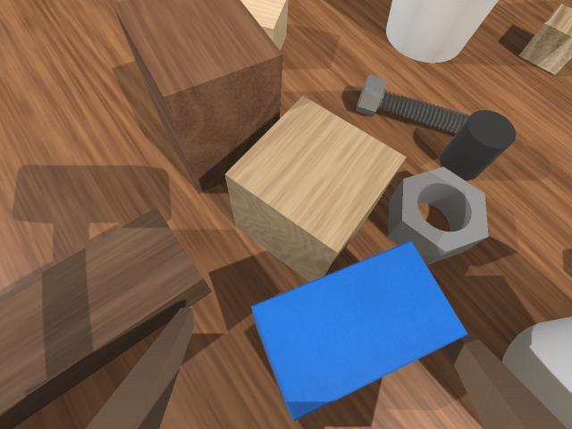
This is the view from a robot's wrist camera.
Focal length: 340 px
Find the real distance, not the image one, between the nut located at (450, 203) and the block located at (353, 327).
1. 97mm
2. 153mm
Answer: 1
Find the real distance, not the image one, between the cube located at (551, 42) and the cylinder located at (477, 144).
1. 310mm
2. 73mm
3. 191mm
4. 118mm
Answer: 4
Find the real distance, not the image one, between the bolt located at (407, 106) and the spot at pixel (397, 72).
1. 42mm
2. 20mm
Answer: 1
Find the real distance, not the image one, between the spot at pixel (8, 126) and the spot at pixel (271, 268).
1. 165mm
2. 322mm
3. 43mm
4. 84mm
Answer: 1
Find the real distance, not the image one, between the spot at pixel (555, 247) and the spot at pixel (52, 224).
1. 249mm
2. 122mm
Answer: 1
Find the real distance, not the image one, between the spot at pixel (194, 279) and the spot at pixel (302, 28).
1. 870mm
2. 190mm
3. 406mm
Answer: 2
